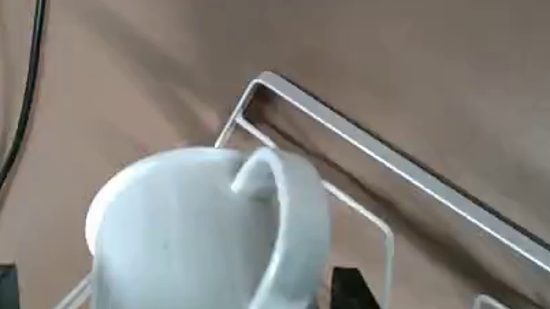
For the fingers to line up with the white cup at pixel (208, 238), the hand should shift 0.9 cm to the right.
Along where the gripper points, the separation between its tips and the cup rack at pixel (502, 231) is 8.8 cm.
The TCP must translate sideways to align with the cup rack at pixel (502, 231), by 14.4 cm to the right.
